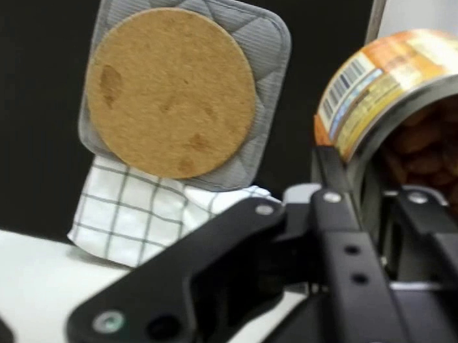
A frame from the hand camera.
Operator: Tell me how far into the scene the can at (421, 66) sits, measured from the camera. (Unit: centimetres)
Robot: 15.8 centimetres
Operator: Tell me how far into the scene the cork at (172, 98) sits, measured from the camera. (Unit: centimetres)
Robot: 51.1 centimetres
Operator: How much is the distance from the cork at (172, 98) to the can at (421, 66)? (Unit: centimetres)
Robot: 38.2 centimetres
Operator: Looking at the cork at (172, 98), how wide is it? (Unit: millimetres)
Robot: 183 millimetres
